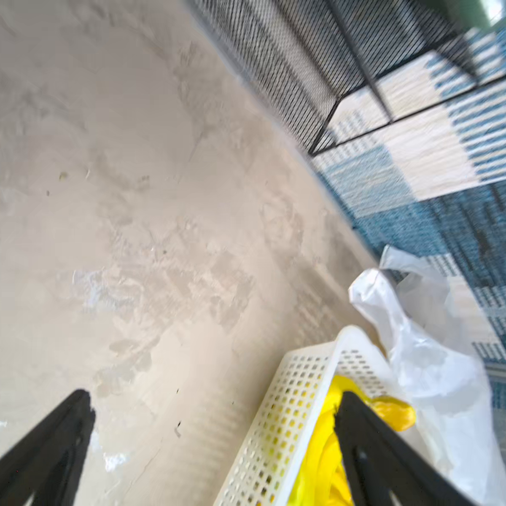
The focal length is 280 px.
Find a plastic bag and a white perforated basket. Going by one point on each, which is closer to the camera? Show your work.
Plastic bag: pixel (437, 366), depth ≈ 36.3 cm
White perforated basket: pixel (260, 480), depth ≈ 27.9 cm
Depths: 27.9 < 36.3
Closer: white perforated basket
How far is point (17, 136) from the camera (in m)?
0.26
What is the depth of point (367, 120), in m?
0.44
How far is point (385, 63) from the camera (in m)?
0.36
